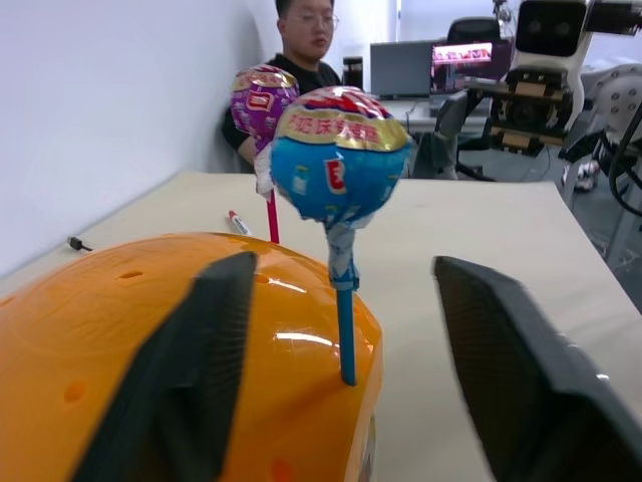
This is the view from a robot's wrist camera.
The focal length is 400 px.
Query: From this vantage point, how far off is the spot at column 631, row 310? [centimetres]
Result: Approx. 41.1 centimetres.
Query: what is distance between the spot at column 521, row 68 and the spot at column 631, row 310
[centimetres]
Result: Approx. 29.8 centimetres.
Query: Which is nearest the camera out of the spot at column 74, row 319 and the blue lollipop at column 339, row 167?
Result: The blue lollipop at column 339, row 167.
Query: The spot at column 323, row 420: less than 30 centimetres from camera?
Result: Yes.
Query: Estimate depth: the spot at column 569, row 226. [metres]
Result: Approx. 0.583 metres.
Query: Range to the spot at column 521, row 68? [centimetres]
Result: Approx. 28.5 centimetres.
